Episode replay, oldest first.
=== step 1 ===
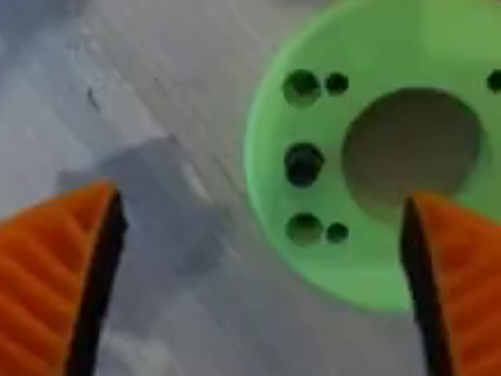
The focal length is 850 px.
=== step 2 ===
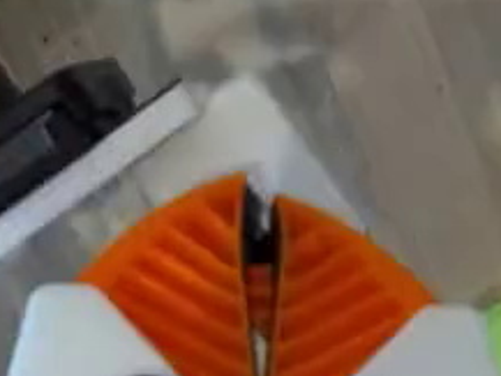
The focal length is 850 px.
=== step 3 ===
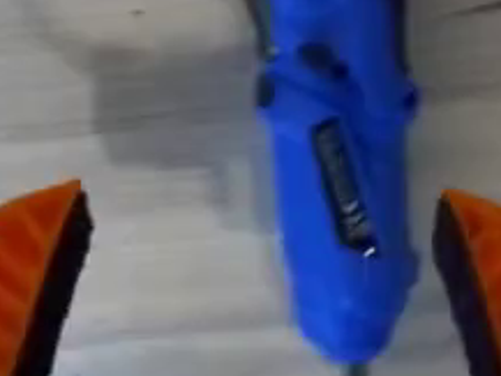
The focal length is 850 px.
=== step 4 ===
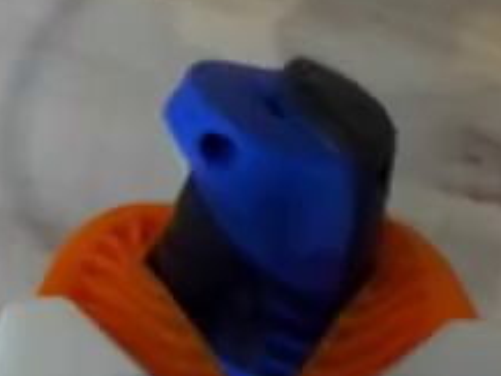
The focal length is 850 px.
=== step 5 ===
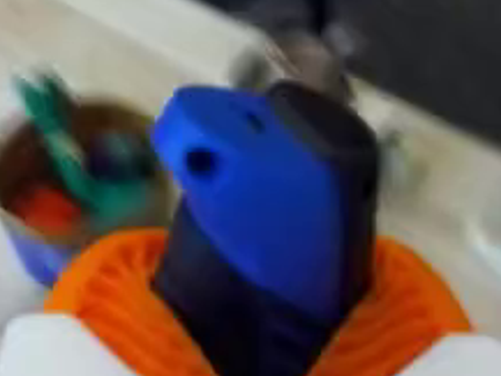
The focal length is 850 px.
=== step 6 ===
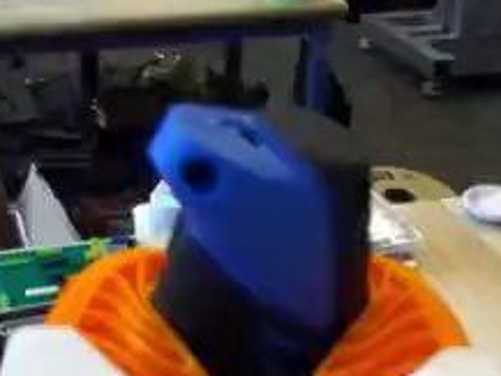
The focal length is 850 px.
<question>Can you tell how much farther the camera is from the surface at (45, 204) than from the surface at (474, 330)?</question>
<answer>Close to 32.0 centimetres.</answer>
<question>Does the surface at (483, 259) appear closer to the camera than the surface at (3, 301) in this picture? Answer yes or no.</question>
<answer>No</answer>
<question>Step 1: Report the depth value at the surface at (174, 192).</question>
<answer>The camera is 24.7 centimetres from the surface at (174, 192).</answer>
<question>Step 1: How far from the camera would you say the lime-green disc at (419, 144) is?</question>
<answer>Depth: 22.7 centimetres.</answer>
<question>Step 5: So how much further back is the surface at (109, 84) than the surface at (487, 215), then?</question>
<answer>Something like 11.6 centimetres.</answer>
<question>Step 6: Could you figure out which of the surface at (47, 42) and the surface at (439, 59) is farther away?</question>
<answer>The surface at (439, 59) is the farther one.</answer>
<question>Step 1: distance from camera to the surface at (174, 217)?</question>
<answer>Depth: 24.8 centimetres.</answer>
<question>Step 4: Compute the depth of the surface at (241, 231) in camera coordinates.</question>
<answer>Depth: 16.9 centimetres.</answer>
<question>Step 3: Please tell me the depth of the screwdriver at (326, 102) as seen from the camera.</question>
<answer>27.2 centimetres, roughly.</answer>
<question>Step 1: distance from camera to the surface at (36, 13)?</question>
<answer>Somewhere near 23.7 centimetres.</answer>
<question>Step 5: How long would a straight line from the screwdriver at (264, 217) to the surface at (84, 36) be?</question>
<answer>Estimated: 75.7 centimetres.</answer>
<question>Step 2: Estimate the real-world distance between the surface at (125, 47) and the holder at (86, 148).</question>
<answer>I'd say 19.3 centimetres.</answer>
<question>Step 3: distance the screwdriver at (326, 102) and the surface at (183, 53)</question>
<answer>Best guess: 6.3 centimetres.</answer>
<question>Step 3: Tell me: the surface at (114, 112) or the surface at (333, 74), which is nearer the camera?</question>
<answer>The surface at (333, 74).</answer>
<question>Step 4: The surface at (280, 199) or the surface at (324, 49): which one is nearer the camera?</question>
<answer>I'd say the surface at (280, 199).</answer>
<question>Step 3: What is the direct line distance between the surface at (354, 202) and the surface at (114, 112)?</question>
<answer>About 9.7 centimetres apart.</answer>
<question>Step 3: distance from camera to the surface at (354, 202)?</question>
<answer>27.9 centimetres, roughly.</answer>
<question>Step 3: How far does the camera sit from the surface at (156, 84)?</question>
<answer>Depth: 31.0 centimetres.</answer>
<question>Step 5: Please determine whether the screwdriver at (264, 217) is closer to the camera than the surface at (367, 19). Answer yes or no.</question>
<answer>Yes</answer>
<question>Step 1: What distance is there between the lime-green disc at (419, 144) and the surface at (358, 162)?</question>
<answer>Best guess: 1.7 centimetres.</answer>
